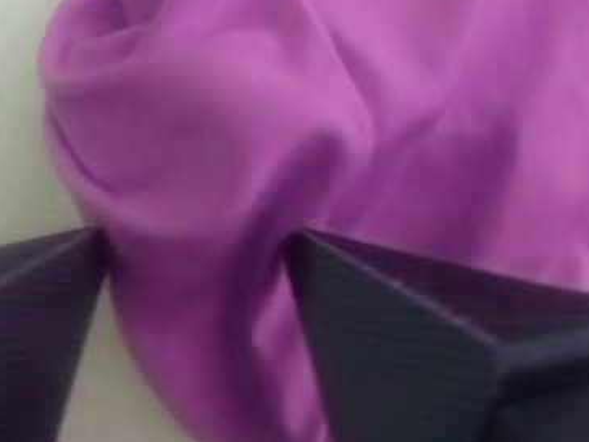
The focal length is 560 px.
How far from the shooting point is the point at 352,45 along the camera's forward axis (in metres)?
0.102

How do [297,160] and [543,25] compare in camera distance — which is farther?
[543,25]

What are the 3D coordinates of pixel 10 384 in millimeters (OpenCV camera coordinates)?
(-36, 24, 65)

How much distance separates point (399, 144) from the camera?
0.371 feet

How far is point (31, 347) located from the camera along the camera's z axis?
72 mm

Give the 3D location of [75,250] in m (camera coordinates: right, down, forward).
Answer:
(-0.036, 0.006, 0.088)

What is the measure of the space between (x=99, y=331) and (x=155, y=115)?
6.7cm

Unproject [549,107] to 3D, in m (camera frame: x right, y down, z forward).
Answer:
(0.061, -0.023, 0.119)

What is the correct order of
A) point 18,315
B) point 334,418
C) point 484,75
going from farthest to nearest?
point 484,75
point 334,418
point 18,315

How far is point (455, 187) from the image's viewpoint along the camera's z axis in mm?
122

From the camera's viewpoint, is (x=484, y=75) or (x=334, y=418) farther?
(x=484, y=75)

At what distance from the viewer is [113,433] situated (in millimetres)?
139

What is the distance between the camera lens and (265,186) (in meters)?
0.097

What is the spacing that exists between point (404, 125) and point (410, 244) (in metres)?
0.029

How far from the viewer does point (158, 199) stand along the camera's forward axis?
103 mm

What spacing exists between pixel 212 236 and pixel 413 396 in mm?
51

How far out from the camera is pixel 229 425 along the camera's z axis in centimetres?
12.3

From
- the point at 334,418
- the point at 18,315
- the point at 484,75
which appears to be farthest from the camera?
the point at 484,75

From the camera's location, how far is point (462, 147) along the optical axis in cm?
12.1

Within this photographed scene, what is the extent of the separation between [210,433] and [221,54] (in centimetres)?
8.6

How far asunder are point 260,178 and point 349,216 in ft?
0.098

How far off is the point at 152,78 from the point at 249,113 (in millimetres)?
20

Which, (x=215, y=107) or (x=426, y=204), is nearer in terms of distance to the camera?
(x=215, y=107)
